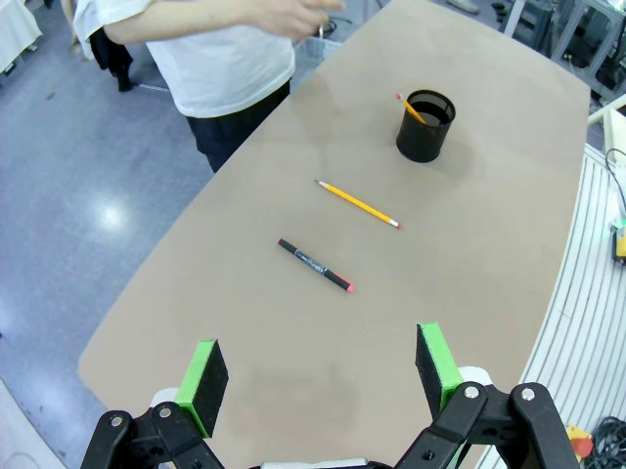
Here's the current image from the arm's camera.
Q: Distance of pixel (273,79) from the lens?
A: 75.4 centimetres
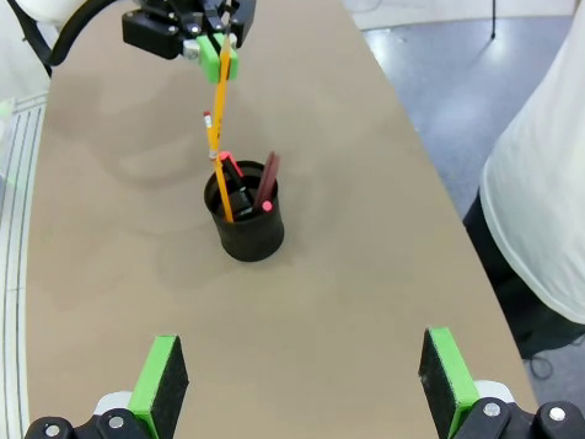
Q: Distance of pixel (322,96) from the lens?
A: 68.7 centimetres
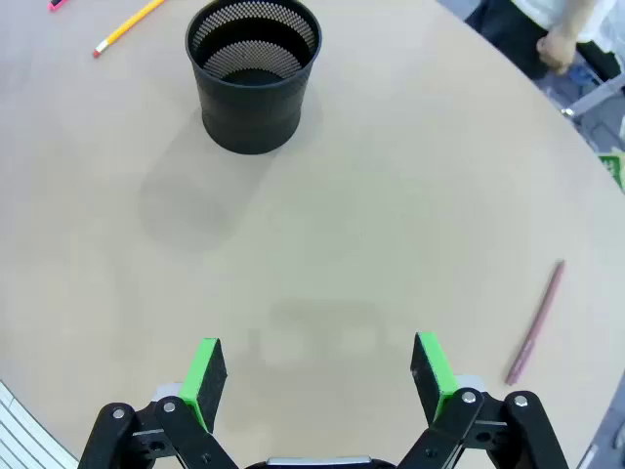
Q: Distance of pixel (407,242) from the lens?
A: 28.4 centimetres
